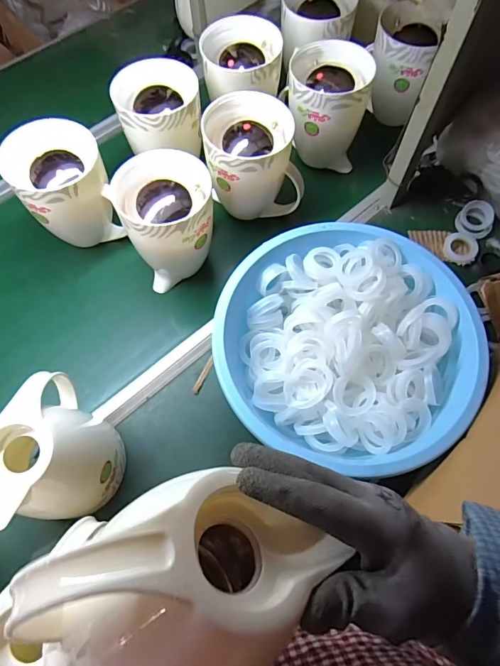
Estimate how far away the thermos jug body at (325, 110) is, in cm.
80.3
